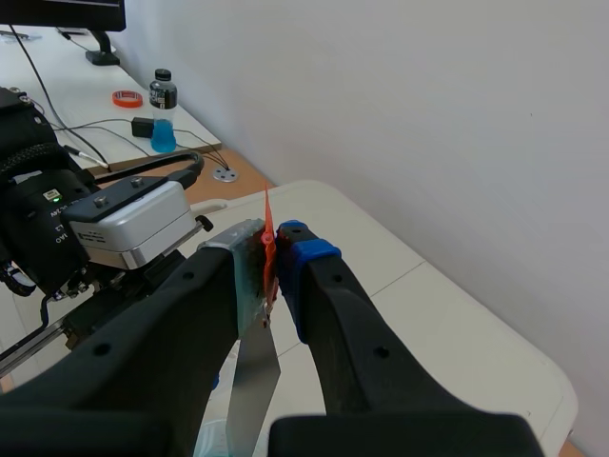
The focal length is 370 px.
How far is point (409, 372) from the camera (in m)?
0.062
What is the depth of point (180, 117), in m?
1.251
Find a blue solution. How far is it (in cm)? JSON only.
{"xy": [164, 138], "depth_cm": 106.5}
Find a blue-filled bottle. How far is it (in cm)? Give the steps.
Position in the image: (164, 90)
Opposite edges: (163, 69), (163, 151)
Size in the image = 151 - 69 = 82 px
True size: about 23.0 cm
Distance from the camera = focal length * true size / size in the image = 370 * 23.0 / 82 = 103.8 cm
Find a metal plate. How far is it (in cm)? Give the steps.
Position in the image: (225, 175)
Opposite edges: (212, 173), (238, 176)
Size in the image = sqrt((238 - 212)^2 + (176 - 173)^2) = 26 px
True size: about 7.3 cm
Distance from the camera = focal length * true size / size in the image = 370 * 7.3 / 26 = 103.9 cm
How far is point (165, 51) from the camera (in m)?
1.315
